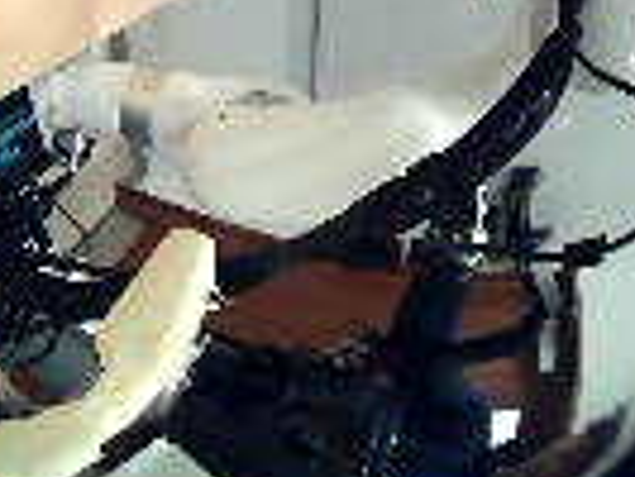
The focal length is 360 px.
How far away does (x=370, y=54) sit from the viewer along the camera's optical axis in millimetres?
1048

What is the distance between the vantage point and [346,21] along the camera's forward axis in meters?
0.978

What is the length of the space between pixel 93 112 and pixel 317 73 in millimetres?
924

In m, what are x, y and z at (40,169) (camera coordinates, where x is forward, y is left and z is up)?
(0.394, 0.340, 0.048)

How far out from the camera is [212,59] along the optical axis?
3.920 ft

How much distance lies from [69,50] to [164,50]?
42.59 inches

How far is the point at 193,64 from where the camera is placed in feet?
4.062

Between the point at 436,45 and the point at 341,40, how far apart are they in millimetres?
284

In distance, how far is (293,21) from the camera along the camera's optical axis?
1.011 meters

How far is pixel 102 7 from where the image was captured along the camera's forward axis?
32.7 cm

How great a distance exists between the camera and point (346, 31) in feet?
3.288

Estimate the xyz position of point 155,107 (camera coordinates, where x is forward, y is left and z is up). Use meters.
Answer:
(0.328, 0.157, 0.118)

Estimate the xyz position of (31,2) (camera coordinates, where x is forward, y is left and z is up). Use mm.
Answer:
(227, 274, 195)

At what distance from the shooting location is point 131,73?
340 mm

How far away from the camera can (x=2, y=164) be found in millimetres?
336
